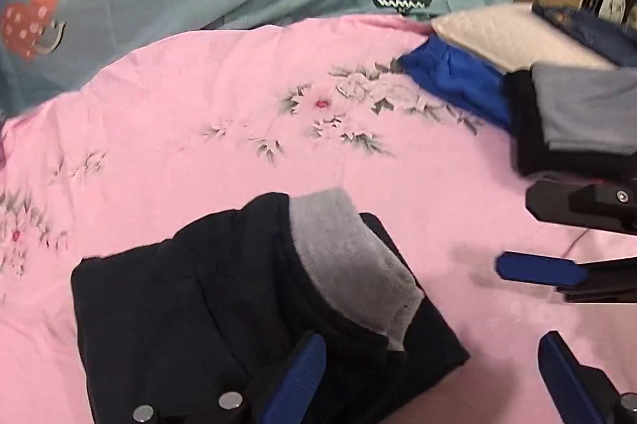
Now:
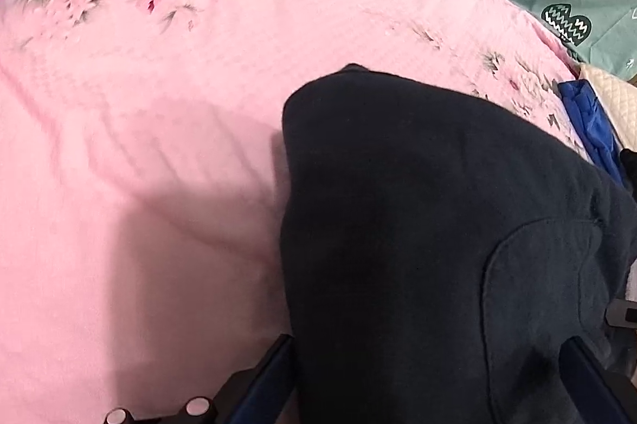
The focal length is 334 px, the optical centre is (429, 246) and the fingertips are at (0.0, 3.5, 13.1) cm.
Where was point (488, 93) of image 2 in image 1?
[279, 138]
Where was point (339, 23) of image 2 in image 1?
[143, 176]
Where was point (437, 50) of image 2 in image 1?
[223, 135]
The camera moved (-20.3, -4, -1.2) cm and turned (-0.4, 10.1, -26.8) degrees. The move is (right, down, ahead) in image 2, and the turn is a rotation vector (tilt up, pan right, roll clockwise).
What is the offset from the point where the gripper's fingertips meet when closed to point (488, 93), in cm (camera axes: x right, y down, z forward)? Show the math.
Match in image 1: (279, 138)
Lens distortion: too large to triangulate
Estimated depth ≈ 31.0 cm
Right of the camera ≈ 5.9 cm
Down from the camera ≈ -15.5 cm
From the fingertips = (right, down, depth) − fingertips = (5.9, -15.5, 31.0) − (0.0, 3.5, 13.1) = (5.9, -19.0, 17.9) cm
If I closed now, would that point be between the fingertips? no
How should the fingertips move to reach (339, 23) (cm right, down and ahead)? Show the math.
Match in image 1: (143, 176)
Lens distortion: too large to triangulate
Estimated depth ≈ 20.4 cm
Right of the camera ≈ -6.8 cm
Down from the camera ≈ -16.8 cm
From the fingertips = (right, down, depth) − fingertips = (-6.8, -16.8, 20.4) − (0.0, 3.5, 13.1) = (-6.8, -20.3, 7.3) cm
If I closed now, would that point be between the fingertips? no
